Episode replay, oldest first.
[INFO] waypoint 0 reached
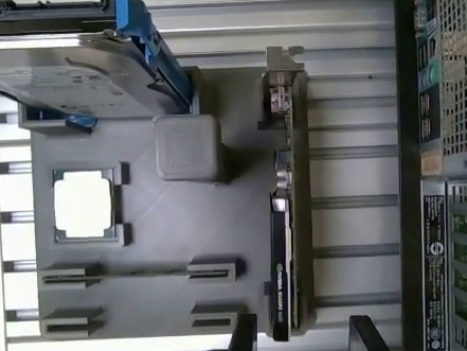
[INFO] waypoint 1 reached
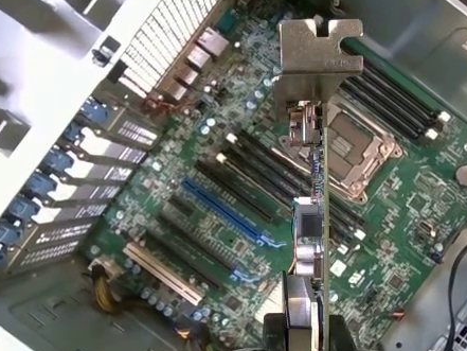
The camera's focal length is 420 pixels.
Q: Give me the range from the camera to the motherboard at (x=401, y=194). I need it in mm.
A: 386 mm
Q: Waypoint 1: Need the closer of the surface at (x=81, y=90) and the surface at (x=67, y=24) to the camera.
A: the surface at (x=81, y=90)
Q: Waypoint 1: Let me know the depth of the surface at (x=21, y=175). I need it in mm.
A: 264 mm
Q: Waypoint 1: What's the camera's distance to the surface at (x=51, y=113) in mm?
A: 263 mm
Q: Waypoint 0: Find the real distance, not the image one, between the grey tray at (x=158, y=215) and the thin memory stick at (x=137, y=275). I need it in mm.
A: 49 mm
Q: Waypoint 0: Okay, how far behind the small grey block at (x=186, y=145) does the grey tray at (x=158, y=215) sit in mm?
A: 140 mm
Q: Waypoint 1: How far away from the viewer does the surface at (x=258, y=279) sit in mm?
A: 394 mm
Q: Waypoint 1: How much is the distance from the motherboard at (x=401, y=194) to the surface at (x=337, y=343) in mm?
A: 291 mm
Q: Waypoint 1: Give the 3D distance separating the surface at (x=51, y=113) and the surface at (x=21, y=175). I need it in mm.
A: 42 mm
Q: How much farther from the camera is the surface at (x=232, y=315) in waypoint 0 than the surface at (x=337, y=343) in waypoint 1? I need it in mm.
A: 175 mm
